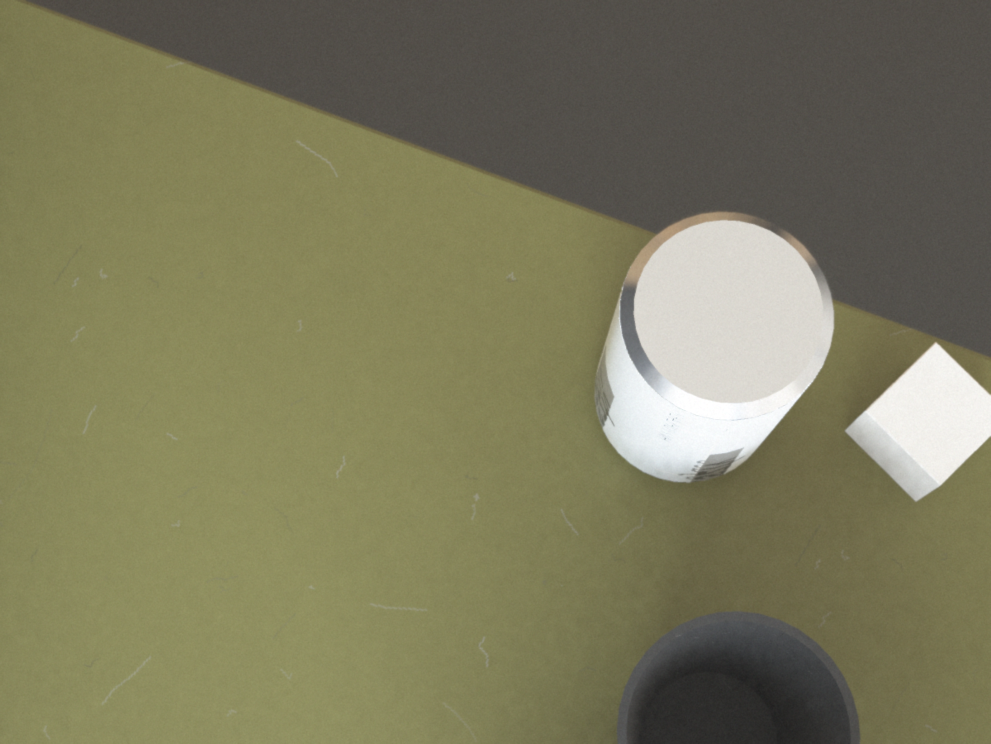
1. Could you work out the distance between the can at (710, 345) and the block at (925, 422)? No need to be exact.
Around 122 mm.
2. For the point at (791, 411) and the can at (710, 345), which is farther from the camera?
The point at (791, 411).
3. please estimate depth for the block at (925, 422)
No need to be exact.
Around 644 mm.
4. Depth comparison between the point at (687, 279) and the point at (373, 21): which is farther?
The point at (373, 21).
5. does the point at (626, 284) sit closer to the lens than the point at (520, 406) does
Yes.
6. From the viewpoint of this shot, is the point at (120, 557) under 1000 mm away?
Yes.
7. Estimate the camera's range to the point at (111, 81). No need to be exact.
Around 707 mm.
